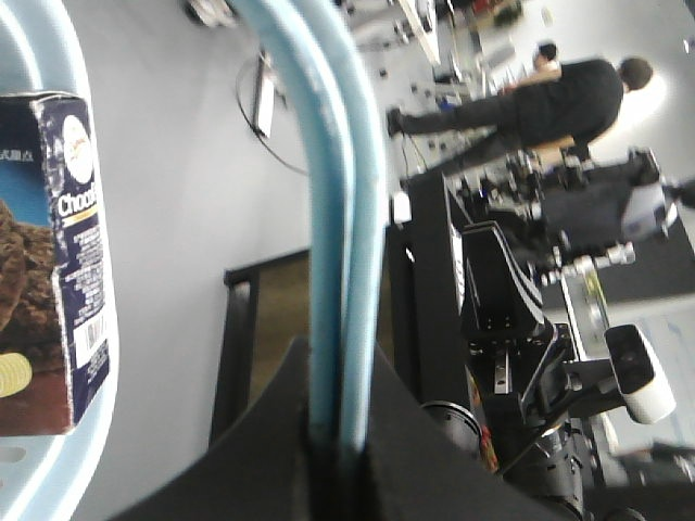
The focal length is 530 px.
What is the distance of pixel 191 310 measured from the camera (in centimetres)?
160.2

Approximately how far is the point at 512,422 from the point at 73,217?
301mm

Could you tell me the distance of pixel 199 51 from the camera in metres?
2.023

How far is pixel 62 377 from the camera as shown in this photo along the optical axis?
204 mm

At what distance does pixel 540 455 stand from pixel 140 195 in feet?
4.496

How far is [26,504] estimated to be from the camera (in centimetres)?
21.3

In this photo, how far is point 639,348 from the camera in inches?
13.45

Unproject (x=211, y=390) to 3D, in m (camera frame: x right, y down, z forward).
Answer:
(-0.361, 0.451, 1.590)

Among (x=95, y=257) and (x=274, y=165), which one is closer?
(x=95, y=257)

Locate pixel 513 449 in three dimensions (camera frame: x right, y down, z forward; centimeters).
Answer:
(12.3, 14.7, 37.4)

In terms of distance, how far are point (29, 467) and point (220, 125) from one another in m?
1.888

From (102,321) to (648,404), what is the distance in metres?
0.314

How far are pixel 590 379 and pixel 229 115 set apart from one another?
6.240ft

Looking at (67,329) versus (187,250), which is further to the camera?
(187,250)

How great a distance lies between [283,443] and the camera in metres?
0.076

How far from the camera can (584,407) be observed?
14.05 inches

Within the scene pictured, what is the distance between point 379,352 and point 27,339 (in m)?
0.156

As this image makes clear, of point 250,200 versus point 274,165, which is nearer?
point 250,200

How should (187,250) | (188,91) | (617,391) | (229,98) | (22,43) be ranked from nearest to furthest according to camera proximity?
1. (22,43)
2. (617,391)
3. (187,250)
4. (188,91)
5. (229,98)

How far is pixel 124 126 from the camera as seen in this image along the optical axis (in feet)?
5.116

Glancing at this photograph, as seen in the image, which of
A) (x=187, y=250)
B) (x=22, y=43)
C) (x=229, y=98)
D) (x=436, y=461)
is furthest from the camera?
(x=229, y=98)

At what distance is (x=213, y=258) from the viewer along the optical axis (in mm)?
1750

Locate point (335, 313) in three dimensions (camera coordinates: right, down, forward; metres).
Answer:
(0.000, 0.012, 0.083)
